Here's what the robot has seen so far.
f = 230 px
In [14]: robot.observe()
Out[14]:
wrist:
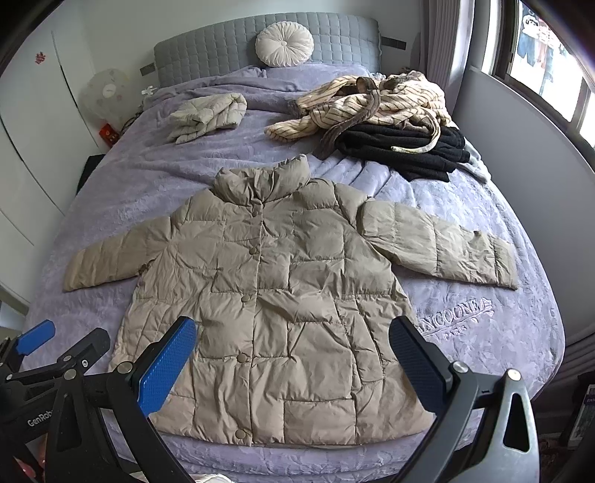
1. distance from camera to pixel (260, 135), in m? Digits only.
0.732
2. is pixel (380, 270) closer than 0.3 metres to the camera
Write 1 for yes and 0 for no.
0
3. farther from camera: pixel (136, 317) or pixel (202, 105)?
pixel (202, 105)
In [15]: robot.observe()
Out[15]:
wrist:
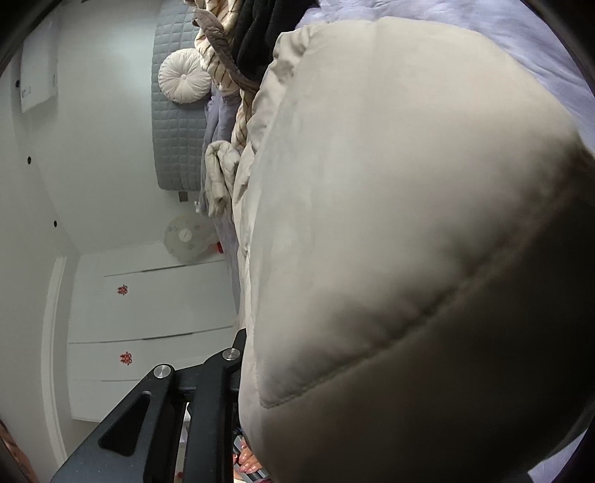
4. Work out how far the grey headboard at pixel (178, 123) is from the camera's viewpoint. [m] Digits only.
1.239
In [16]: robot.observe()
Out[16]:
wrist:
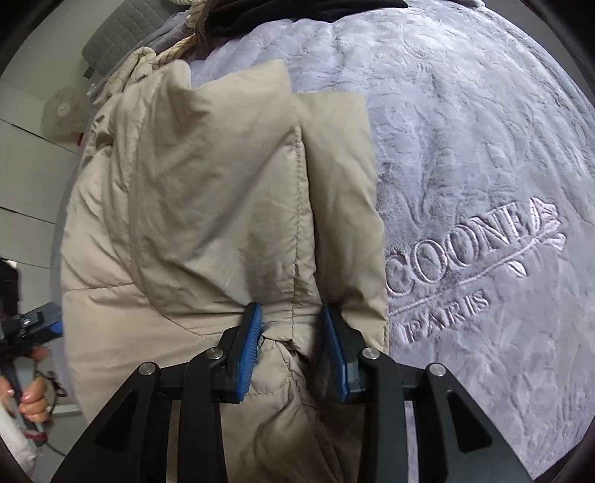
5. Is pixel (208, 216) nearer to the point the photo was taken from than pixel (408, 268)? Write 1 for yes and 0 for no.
1
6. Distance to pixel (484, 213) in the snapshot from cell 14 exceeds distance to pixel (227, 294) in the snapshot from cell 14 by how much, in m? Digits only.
0.086
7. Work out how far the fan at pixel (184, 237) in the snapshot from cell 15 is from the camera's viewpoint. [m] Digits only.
2.046
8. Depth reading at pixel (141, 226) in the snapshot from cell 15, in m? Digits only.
2.004
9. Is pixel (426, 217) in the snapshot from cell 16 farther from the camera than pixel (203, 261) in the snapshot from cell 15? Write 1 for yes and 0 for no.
0
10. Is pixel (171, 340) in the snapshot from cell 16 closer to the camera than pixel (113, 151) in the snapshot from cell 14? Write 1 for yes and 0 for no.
1
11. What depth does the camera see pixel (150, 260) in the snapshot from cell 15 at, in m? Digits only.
2.124
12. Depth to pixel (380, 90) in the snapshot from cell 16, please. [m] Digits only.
0.155
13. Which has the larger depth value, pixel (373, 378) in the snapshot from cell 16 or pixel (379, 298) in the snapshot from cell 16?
pixel (379, 298) in the snapshot from cell 16
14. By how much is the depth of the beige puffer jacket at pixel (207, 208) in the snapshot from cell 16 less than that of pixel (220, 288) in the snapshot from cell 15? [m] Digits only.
2.064
